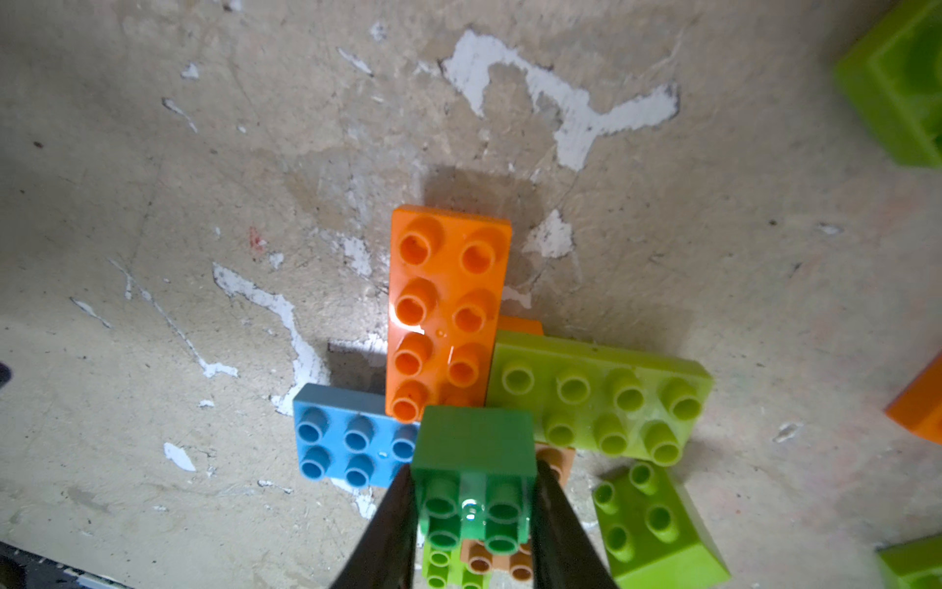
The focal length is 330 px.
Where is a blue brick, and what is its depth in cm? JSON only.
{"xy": [354, 444], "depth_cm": 11.2}
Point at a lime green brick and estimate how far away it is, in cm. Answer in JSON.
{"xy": [613, 401], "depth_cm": 9.5}
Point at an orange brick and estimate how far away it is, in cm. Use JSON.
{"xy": [449, 248], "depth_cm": 8.7}
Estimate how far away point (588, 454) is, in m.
0.132
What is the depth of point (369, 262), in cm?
11.1
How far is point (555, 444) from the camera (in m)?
0.100
